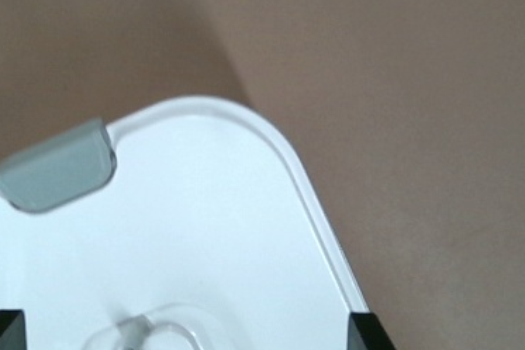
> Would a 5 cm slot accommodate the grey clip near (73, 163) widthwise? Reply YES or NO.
YES
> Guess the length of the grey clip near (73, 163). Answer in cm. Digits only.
6.4
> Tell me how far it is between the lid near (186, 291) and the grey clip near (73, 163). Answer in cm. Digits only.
9.3
